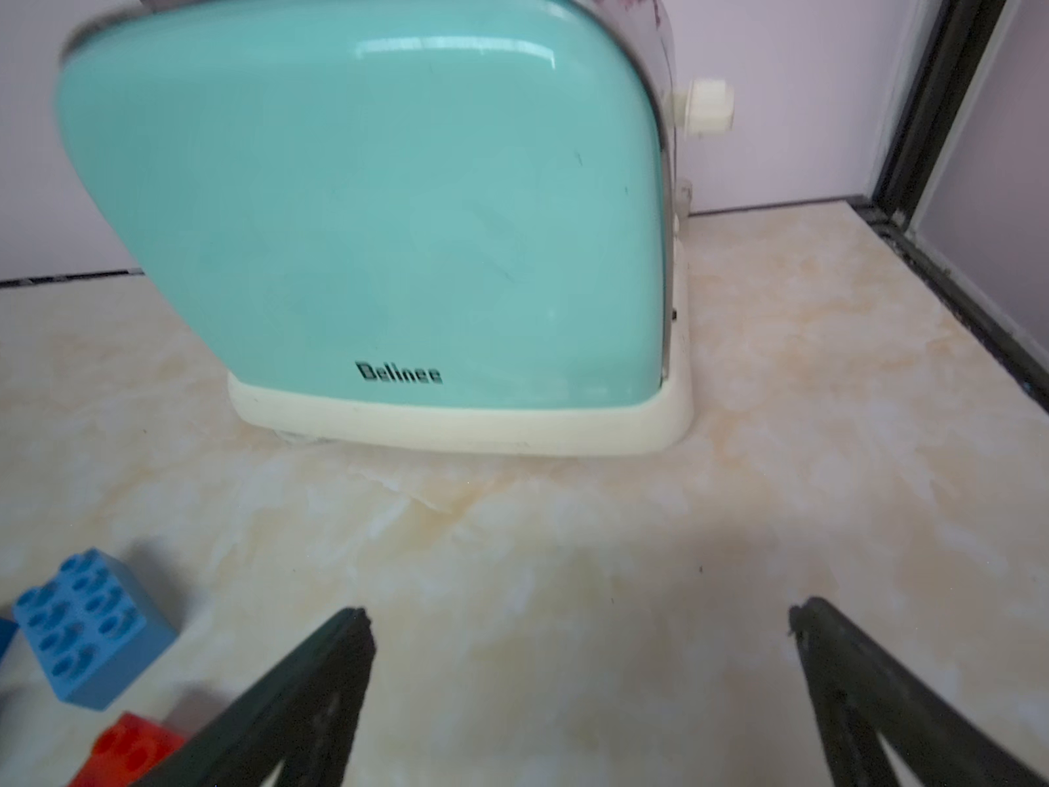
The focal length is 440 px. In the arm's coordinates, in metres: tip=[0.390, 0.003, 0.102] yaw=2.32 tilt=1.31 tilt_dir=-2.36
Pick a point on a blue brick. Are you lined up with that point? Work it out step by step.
Blue brick: at (98, 632)
Going straight down, the gripper lands at: (614, 751)
Offset right in the image ≈ -0.210 m
Offset up in the image ≈ 0.031 m
Image right, in the arm's axes = (cos(yaw), sin(yaw)) = (cos(2.32), sin(2.32)) = (-0.681, 0.732)
Image up, in the arm's axes = (-sin(yaw), cos(yaw)) = (-0.732, -0.681)
Move = offset right · image right + offset up · image up = -0.210 · (-0.681, 0.732) + 0.031 · (-0.732, -0.681) = (0.120, -0.175) m
Target = tip + move = (0.390, 0.003) + (0.120, -0.175) = (0.510, -0.172) m
Length of the move = √(0.120² + (-0.175)²) = 0.212 m
Lined up (within 0.02 m)? 0.212 ≥ 0.02, so no
